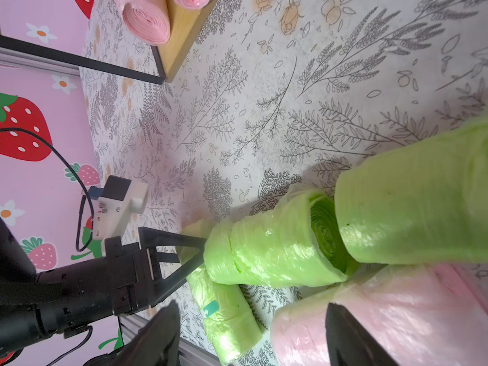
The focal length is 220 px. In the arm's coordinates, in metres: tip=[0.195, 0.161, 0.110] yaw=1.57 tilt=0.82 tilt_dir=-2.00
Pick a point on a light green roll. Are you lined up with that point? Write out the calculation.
Light green roll: at (281, 248)
Where the gripper would land if lowered vertically: (319, 271)
Offset right in the picture ≈ -0.024 m
Offset up in the picture ≈ 0.009 m
Picture right, in the arm's axes = (cos(yaw), sin(yaw)) = (cos(1.57), sin(1.57)) = (0.001, 1.000)
Picture up, in the arm's axes = (-sin(yaw), cos(yaw)) = (-1.000, 0.001)
Move = offset right × picture right + offset up × picture up = -0.024 × (0.001, 1.000) + 0.009 × (-1.000, 0.001) = (-0.009, -0.024) m
New position = tip + move = (0.195, 0.161) + (-0.009, -0.024) = (0.186, 0.137) m
Length of the move = √((-0.009)² + (-0.024)²) = 0.026 m
Lined up (within 0.02 m)? 0.026 ≥ 0.02, so no
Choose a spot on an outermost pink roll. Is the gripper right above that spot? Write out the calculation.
Outermost pink roll: at (145, 14)
Where the gripper would land if lowered vertically: (319, 271)
Offset right in the picture ≈ -0.226 m
Offset up in the picture ≈ 0.219 m
Picture right, in the arm's axes = (cos(yaw), sin(yaw)) = (cos(1.57), sin(1.57)) = (0.001, 1.000)
Picture up, in the arm's axes = (-sin(yaw), cos(yaw)) = (-1.000, 0.001)
Move = offset right × picture right + offset up × picture up = -0.226 × (0.001, 1.000) + 0.219 × (-1.000, 0.001) = (-0.219, -0.226) m
New position = tip + move = (0.195, 0.161) + (-0.219, -0.226) = (-0.024, -0.065) m
Length of the move = √((-0.219)² + (-0.226)²) = 0.315 m
Lined up (within 0.02 m)? 0.315 ≥ 0.02, so no
